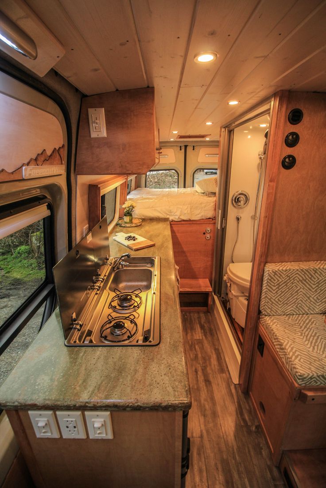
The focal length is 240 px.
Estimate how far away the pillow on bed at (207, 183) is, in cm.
342.2
